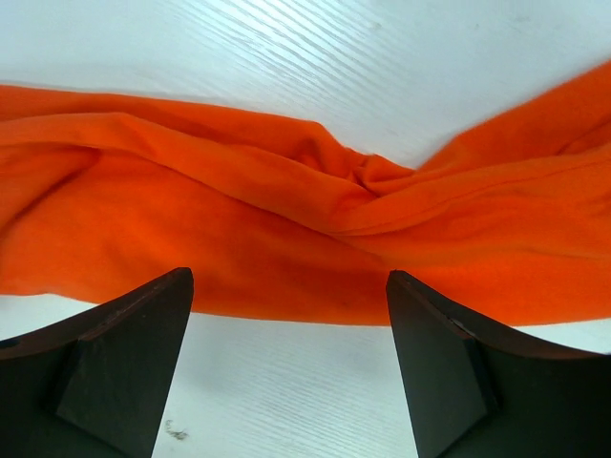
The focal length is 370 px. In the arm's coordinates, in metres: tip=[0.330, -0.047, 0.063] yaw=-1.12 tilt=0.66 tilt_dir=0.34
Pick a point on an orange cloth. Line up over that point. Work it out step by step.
Orange cloth: at (124, 190)
Spot straight below the gripper: (283, 250)
Offset right in the picture ~ -0.077 m
Offset up in the picture ~ 0.031 m
Picture right, in the arm's axes = (cos(yaw), sin(yaw)) = (cos(-1.12), sin(-1.12)) = (0.436, -0.900)
Picture up, in the arm's axes = (-sin(yaw), cos(yaw)) = (0.900, 0.436)
Move = offset right * picture right + offset up * picture up = -0.077 * (0.436, -0.900) + 0.031 * (0.900, 0.436) = (-0.006, 0.083) m
Target = tip + move = (0.330, -0.047) + (-0.006, 0.083) = (0.324, 0.036) m
Length of the move = sqrt((-0.006)**2 + 0.083**2) = 0.083 m
Lined up already (within 0.02 m)? 0.083 >= 0.02, so no
